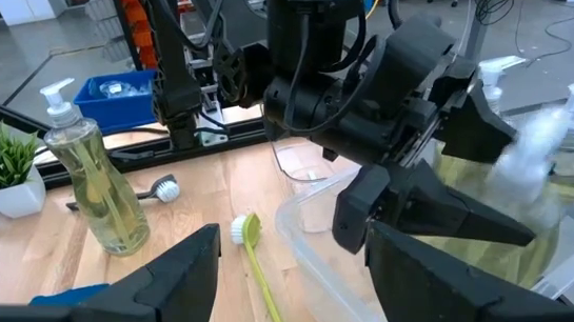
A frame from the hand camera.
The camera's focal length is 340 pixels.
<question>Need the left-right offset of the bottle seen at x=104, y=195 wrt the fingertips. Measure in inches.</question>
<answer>left by 8.3</answer>
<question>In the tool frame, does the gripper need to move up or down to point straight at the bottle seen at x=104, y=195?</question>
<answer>down</answer>
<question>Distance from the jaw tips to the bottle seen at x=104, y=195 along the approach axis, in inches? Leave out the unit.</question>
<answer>12.2</answer>
